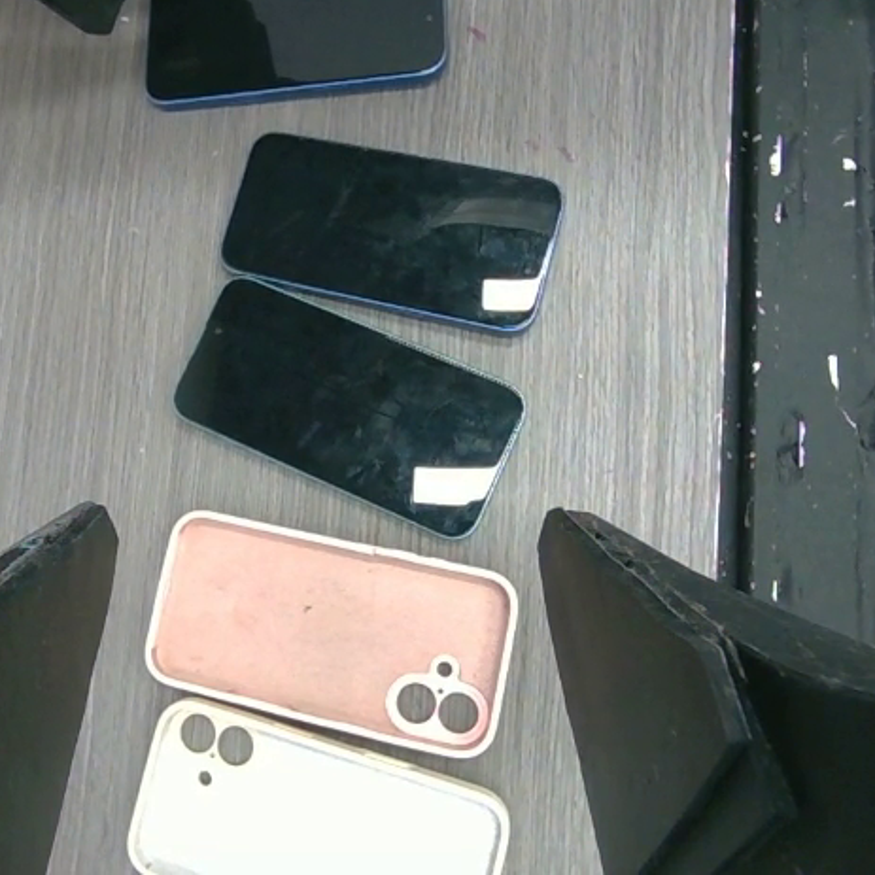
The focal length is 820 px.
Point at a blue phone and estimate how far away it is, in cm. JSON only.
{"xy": [263, 33], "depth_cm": 39.2}
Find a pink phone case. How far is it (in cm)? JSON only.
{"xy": [335, 634], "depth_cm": 34.7}
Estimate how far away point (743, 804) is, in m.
0.08
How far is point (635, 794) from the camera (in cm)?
10.5
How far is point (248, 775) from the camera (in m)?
0.34
